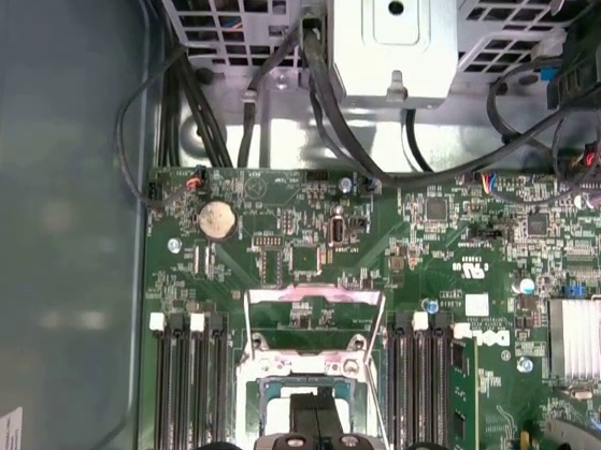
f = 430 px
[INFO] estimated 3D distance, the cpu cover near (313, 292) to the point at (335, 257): 0.9 in
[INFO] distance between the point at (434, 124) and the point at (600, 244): 4.6 in
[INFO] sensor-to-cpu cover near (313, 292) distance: 9.2 in
